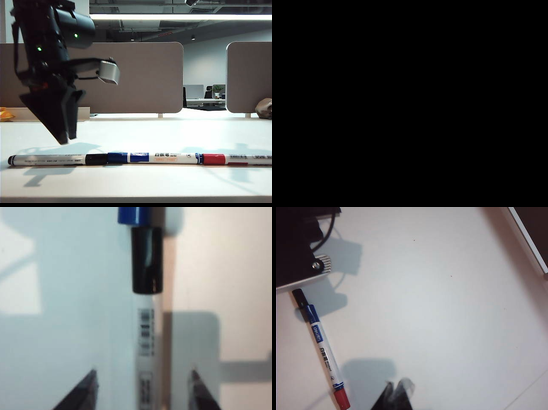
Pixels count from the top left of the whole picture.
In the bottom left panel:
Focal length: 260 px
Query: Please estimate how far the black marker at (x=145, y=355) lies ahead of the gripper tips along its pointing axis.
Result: about 1.1 inches
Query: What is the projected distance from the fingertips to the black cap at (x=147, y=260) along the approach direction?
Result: about 1.7 inches
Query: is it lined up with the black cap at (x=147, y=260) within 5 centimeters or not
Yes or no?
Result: yes
